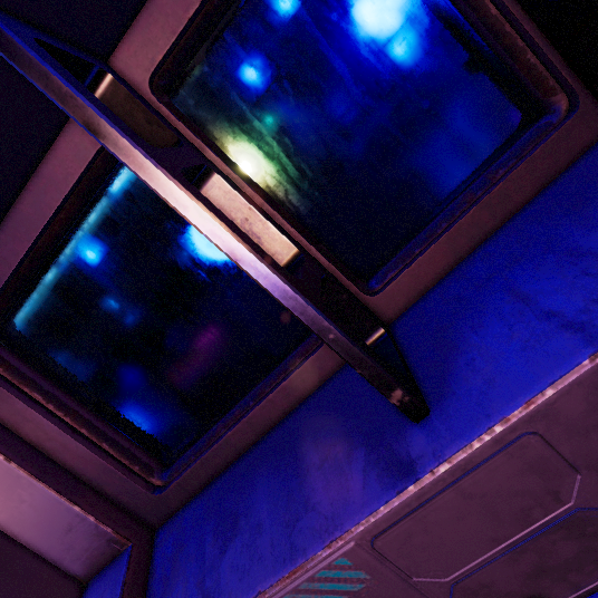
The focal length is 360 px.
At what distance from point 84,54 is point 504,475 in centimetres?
173

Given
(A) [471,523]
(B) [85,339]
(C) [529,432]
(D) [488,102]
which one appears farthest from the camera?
(B) [85,339]

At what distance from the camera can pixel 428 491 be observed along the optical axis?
1039 mm

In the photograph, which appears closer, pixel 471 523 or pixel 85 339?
pixel 471 523

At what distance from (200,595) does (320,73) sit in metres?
2.01

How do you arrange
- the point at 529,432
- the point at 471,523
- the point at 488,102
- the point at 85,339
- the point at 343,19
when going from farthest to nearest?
the point at 85,339
the point at 488,102
the point at 343,19
the point at 471,523
the point at 529,432

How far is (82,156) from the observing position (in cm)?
123

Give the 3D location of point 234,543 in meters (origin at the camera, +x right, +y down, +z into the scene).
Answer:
(-0.25, 0.93, 1.39)

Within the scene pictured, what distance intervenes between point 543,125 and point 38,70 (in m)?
1.58

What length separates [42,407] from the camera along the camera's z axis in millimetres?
1621

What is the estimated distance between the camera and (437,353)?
1225mm

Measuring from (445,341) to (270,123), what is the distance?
103cm

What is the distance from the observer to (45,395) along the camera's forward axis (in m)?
1.66

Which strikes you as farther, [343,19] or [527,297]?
[343,19]

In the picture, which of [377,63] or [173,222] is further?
[173,222]

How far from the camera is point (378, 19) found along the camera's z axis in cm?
126

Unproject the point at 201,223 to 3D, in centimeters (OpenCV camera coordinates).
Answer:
(-26, -20, 93)

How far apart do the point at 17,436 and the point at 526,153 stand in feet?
8.05

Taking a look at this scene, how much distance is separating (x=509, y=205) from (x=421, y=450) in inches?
35.1

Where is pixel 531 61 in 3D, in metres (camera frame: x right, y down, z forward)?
(0.78, -0.80, 1.23)

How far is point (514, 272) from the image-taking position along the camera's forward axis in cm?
119

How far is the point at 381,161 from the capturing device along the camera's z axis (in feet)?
4.65

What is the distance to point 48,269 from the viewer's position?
1.54 meters
